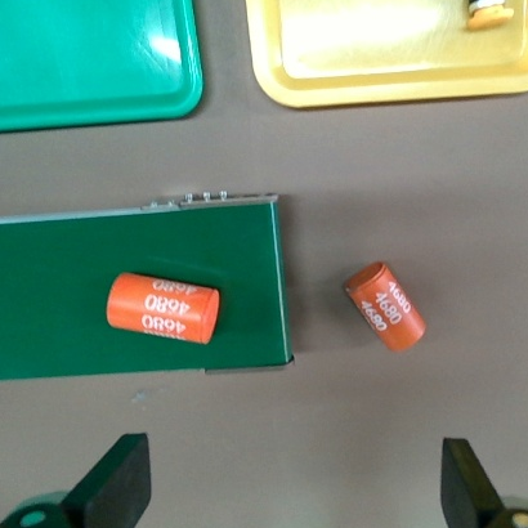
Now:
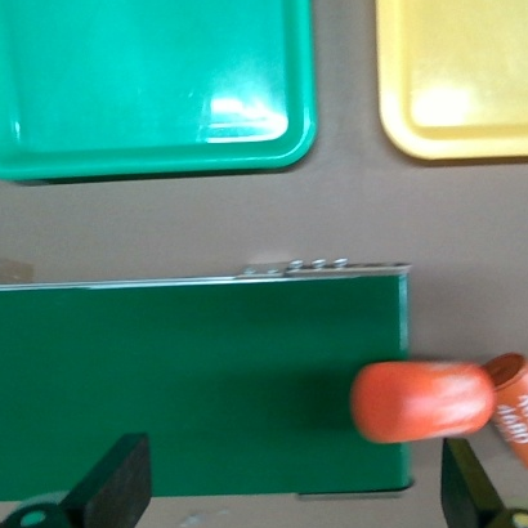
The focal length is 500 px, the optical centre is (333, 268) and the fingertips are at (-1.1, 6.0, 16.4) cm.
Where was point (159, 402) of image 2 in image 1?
[93, 306]
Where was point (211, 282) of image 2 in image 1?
[123, 213]
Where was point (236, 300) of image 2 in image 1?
[142, 227]
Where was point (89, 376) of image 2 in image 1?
[37, 289]
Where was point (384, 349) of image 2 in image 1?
[262, 262]
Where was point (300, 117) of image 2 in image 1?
[189, 73]
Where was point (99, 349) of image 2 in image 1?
[43, 268]
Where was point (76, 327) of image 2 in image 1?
[23, 252]
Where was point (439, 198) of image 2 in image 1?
[313, 138]
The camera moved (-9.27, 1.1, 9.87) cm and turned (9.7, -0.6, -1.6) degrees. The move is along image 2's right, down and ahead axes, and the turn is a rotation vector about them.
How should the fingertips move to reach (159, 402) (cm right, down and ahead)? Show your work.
Match in image 1: (93, 306)
Lens distortion: small
Corrected for the turn = (93, 306) rotated by (-9.7, 0.6, 1.6) degrees = (91, 386)
Shift in x = 91 − 159 = -68 px
Pixels from centre = 91 − 333 = -242 px
Depth = (focal length × move right − pixels from centre × move ahead) / shift = (500 × (-9.27) − (-242) × 9.87) / (-68) = (-4635 − (-2388.54)) / (-68) = -2246.46 / (-68) = 33.0 cm
Right of the camera = (x − centre x) × depth / focal length = (159 − 333) × 33.0 / 500 = -11.5 cm
Down from the camera = (y − centre y) × depth / focal length = (402 − 268) × 33.0 / 500 = 8.8 cm
From the fingertips = (right, down, depth) − fingertips = (-11.5, 8.8, 33.0) − (-1.1, 6.0, 16.4) = (-10.4, 2.8, 16.6) cm
Would closing now pinch that exact spot? no
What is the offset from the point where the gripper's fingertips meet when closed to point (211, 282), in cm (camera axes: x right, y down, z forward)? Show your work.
Match in image 1: (123, 213)
Lens distortion: small
Corrected for the turn = (123, 213) rotated by (-9.7, 0.6, 1.6) degrees = (131, 292)
Shift in x = 131 − 211 = -80 px
Pixels from centre = 131 − 333 = -202 px
Depth = (focal length × move right − pixels from centre × move ahead) / shift = (500 × (-9.27) − (-202) × 9.87) / (-80) = (-4635 − (-1993.74)) / (-80) = -2641.26 / (-80) = 33.0 cm
Right of the camera = (x − centre x) × depth / focal length = (211 − 333) × 33.0 / 500 = -8.1 cm
Down from the camera = (y − centre y) × depth / focal length = (282 − 268) × 33.0 / 500 = 0.9 cm
From the fingertips = (right, down, depth) − fingertips = (-8.1, 0.9, 33.0) − (-1.1, 6.0, 16.4) = (-7.0, -5.1, 16.6) cm
Would closing now pinch that exact spot? no
